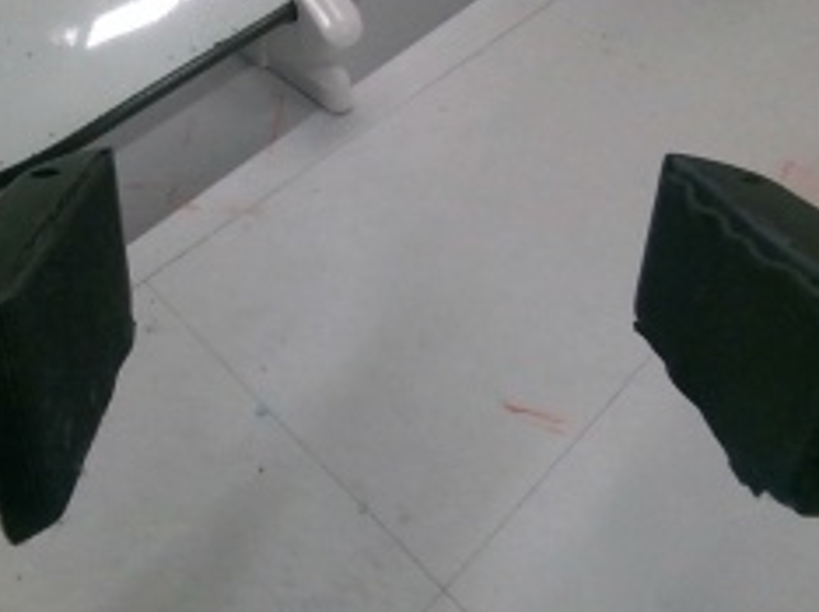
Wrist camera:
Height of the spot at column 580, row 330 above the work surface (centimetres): 0.0
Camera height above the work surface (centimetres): 14.9
